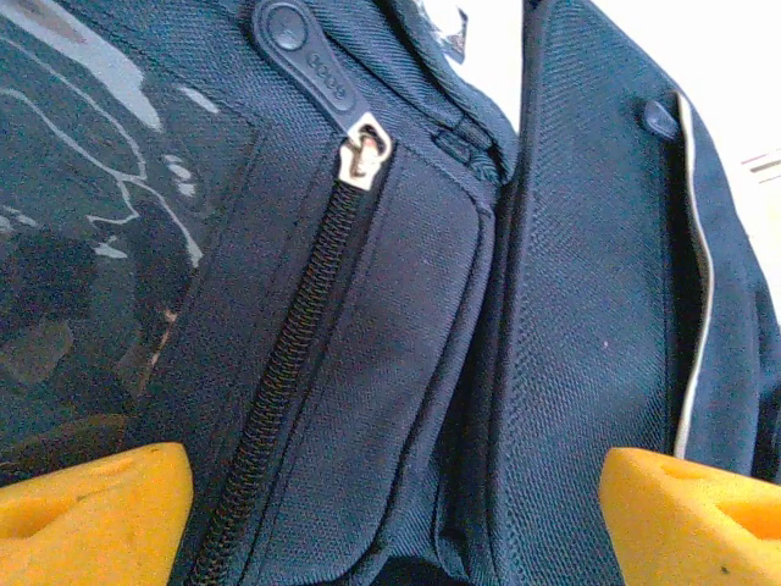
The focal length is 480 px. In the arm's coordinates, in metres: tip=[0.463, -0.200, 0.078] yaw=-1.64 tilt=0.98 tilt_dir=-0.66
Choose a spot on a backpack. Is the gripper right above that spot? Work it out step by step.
Backpack: pixel (586, 243)
Going straight down, the gripper lands at: (326, 467)
Error right in the image ≈ 0.095 m
Error up in the image ≈ 0.075 m
Image right, in the arm's axes = (cos(yaw), sin(yaw)) = (cos(-1.64), sin(-1.64)) = (-0.069, -0.998)
Image up, in the arm's axes = (-sin(yaw), cos(yaw)) = (0.998, -0.069)
Move = error right * image right + error up * image up = 0.095 * (-0.069, -0.998) + 0.075 * (0.998, -0.069) = (0.068, -0.100) m
Goal = tip + move = (0.463, -0.200) + (0.068, -0.100) = (0.531, -0.300) m
Distance to move = sqrt(0.068^2 + (-0.100)^2) = 0.121 m
Lined up (within 0.02 m)? 0.121 >= 0.02, so no
